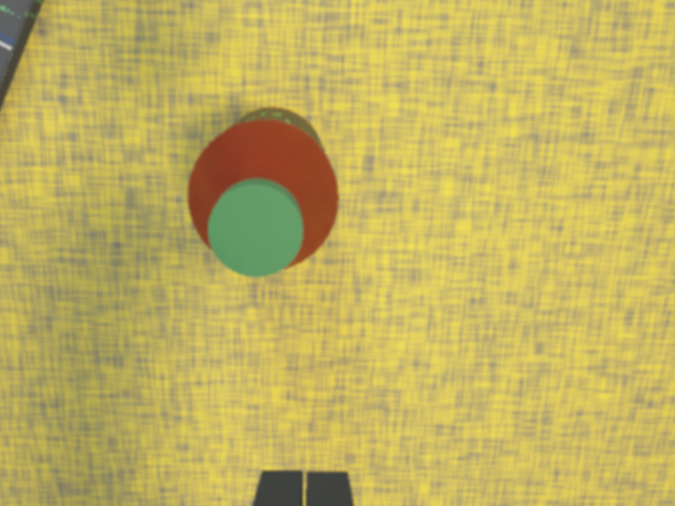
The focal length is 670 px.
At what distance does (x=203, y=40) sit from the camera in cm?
37.7

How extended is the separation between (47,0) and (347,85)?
0.562ft

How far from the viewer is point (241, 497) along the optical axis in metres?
0.45

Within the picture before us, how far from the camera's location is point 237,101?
1.268 ft

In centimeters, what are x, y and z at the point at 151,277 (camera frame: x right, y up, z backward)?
(-11.5, -1.5, -40.9)

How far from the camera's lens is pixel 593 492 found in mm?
469

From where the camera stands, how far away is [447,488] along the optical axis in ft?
1.51

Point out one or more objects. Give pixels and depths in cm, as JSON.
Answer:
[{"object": "bottle", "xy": [261, 209], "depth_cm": 20.9}]

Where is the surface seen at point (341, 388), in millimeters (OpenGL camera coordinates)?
(3, -89, -437)

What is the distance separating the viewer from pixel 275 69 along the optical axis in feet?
1.26

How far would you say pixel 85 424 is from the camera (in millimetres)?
432

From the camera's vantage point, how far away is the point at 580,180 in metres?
0.41
